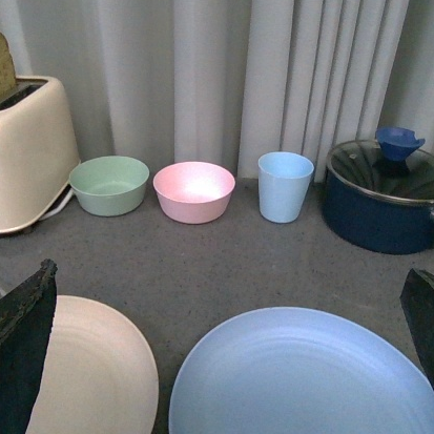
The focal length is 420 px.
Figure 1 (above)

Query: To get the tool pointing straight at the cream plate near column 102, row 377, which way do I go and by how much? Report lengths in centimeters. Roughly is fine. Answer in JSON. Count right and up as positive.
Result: {"right_cm": -9, "up_cm": -26}
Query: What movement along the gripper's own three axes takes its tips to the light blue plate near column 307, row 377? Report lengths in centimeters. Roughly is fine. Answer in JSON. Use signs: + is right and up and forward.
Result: {"right_cm": 10, "up_cm": -27, "forward_cm": 16}
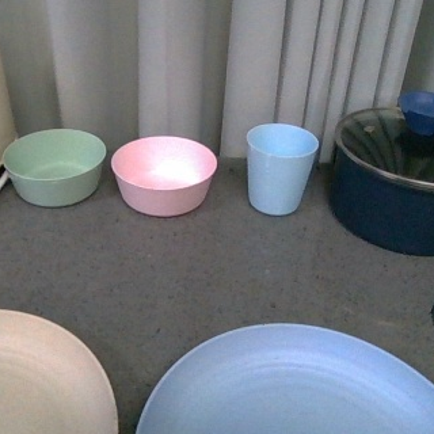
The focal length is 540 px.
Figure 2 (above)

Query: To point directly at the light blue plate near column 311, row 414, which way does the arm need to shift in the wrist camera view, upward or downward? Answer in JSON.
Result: {"value": "down"}
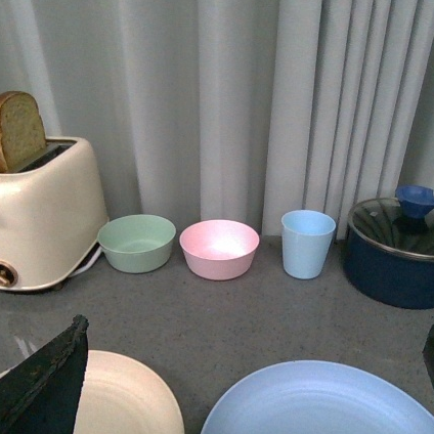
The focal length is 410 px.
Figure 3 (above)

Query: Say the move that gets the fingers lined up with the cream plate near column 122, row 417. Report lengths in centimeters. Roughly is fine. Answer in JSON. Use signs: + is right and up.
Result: {"right_cm": -10, "up_cm": -26}
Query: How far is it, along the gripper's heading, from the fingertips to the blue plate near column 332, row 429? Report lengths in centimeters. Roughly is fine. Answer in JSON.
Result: {"value_cm": 17}
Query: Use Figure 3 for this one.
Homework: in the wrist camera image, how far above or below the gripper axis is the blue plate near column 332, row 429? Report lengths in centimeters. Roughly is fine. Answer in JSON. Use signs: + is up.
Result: {"up_cm": -27}
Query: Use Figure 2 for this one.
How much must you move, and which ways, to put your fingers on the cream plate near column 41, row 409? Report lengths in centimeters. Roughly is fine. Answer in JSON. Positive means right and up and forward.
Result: {"right_cm": -9, "up_cm": -26, "forward_cm": 16}
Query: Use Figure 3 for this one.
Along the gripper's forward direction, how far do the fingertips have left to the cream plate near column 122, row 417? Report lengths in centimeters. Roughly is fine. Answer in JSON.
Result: {"value_cm": 17}
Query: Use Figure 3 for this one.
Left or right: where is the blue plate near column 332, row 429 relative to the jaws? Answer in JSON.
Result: {"value": "right"}
